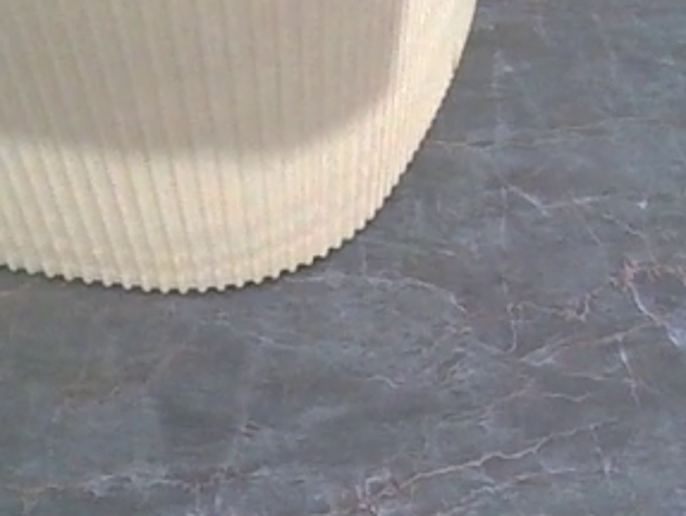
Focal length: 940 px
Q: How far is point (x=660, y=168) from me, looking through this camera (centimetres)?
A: 26.1 cm
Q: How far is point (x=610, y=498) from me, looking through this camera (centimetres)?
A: 18.6 cm
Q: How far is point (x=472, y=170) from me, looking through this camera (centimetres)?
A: 26.3 cm
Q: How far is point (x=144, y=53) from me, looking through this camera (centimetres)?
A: 19.0 cm
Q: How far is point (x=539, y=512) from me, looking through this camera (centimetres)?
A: 18.4 cm
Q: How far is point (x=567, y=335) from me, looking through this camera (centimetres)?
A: 21.8 cm
